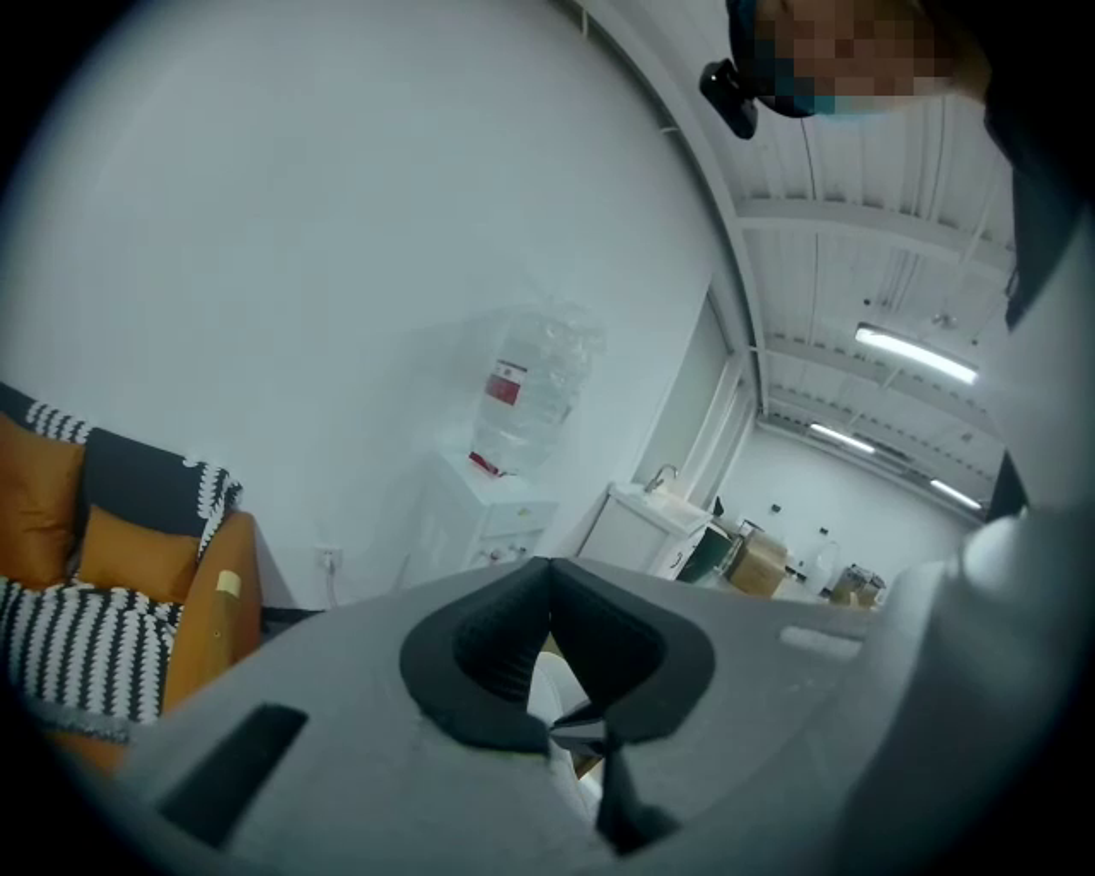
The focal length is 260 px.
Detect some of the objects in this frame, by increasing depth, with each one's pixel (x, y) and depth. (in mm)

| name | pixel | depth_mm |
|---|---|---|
| white water dispenser | [467, 517] | 622 |
| white wall socket | [322, 555] | 635 |
| clear plastic water jug | [543, 365] | 648 |
| cardboard box | [760, 568] | 2464 |

